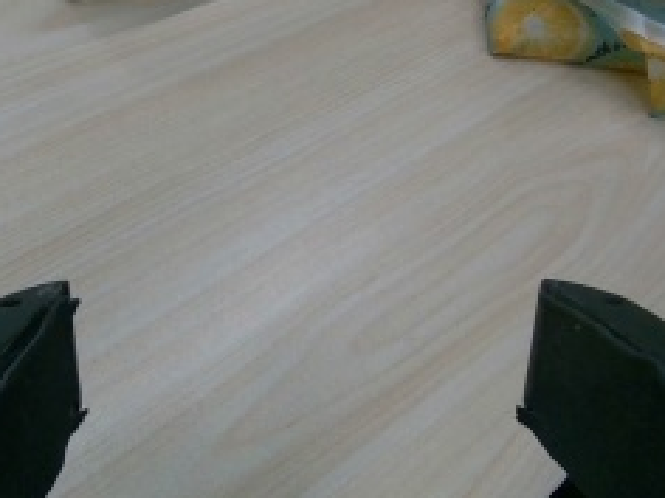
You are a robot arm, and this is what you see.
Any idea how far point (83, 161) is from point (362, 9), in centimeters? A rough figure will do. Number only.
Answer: 15
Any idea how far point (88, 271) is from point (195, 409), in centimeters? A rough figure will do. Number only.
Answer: 5
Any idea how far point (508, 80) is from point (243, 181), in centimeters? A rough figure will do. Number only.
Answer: 14
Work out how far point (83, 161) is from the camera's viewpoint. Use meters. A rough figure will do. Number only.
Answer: 0.20
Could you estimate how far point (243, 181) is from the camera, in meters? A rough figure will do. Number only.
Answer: 0.21
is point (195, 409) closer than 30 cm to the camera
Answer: yes
